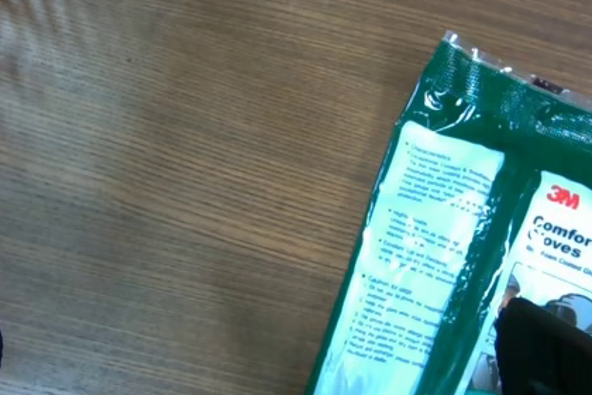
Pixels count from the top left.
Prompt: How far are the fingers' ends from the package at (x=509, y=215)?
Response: Approx. 6.9 inches

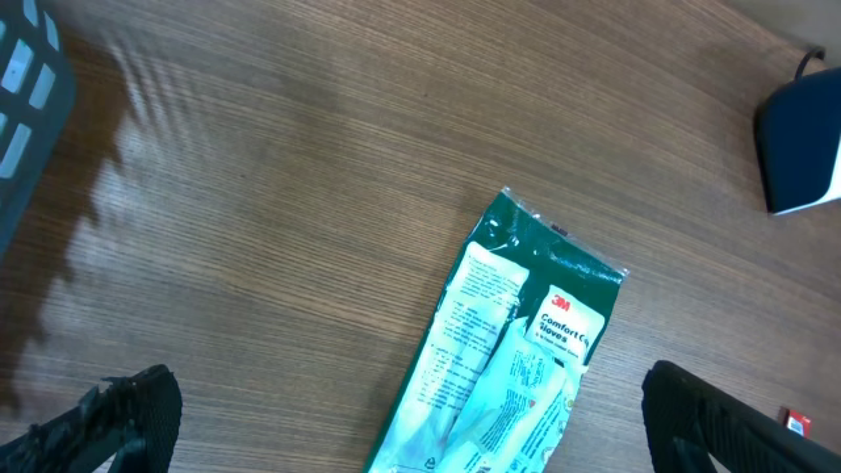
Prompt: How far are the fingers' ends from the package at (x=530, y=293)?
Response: Approx. 9.1 inches

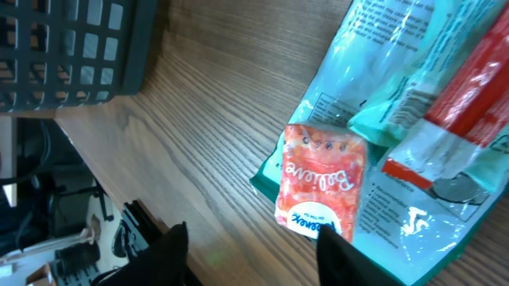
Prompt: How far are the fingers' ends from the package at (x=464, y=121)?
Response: Approx. 4.0 inches

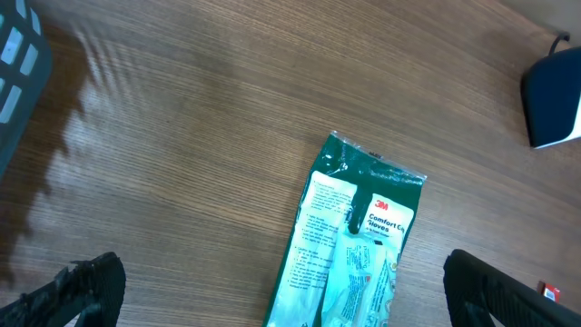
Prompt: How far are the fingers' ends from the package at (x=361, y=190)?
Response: Approx. 9.2 inches

